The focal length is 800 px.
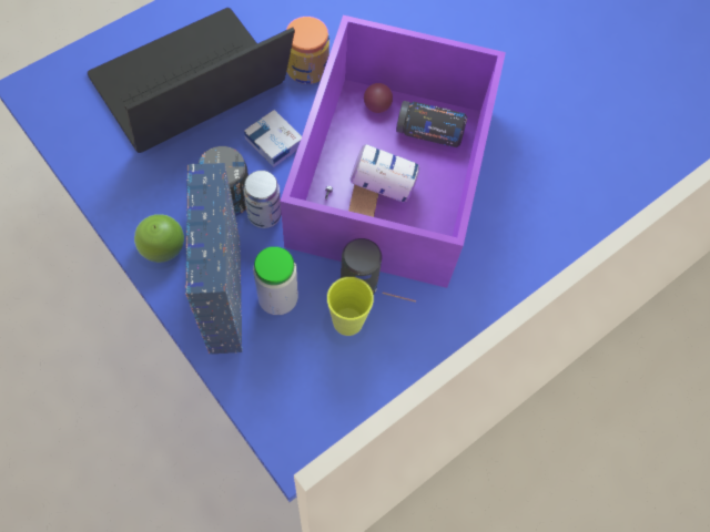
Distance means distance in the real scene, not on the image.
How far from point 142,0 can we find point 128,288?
1.027 metres

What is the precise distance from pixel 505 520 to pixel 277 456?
0.917m

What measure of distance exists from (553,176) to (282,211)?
1.792ft

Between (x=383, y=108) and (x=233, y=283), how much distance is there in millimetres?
498

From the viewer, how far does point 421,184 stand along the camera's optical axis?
4.901ft

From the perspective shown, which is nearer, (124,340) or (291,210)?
(291,210)

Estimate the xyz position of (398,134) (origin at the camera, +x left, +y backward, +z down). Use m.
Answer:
(-0.085, -1.538, -0.254)

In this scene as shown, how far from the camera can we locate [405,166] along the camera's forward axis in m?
1.409

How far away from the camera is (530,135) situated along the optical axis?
1.554 m

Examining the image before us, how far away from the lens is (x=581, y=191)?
1.506 meters

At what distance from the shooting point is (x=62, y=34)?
2.540 metres

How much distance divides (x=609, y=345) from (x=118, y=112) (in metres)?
1.419

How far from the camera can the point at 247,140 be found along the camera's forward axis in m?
1.515

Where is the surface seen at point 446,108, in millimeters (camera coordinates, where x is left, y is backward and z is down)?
(-181, -1569, -312)

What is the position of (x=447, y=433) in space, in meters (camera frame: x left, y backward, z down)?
(-0.157, -1.345, 0.284)

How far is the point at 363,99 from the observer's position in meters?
1.570

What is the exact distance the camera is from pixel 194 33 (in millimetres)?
1608

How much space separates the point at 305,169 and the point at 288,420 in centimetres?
42.7

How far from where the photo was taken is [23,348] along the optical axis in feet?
6.905
